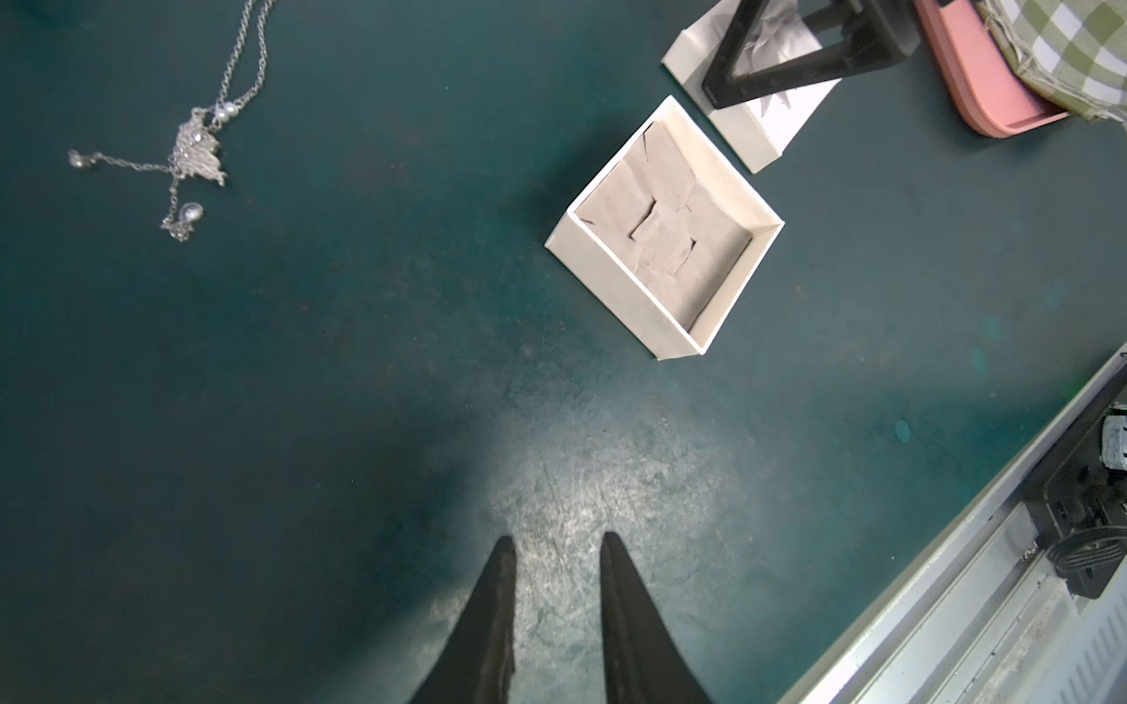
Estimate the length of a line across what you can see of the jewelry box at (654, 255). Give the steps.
Real span ≈ 7.9 cm
Edges: (605, 305), (738, 172)
Span in pixels = √((738 − 605)² + (305 − 172)²) = 188 px
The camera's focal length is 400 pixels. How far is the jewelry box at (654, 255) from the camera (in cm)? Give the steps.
Depth = focal length × real span ÷ span in pixels = 400 × 7.9 ÷ 188 = 16.8 cm
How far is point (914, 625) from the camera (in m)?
0.197
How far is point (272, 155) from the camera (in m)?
0.143
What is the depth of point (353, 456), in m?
0.135
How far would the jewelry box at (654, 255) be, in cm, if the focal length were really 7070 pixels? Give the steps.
Depth = focal length × real span ÷ span in pixels = 7070 × 7.9 ÷ 188 = 297.1 cm
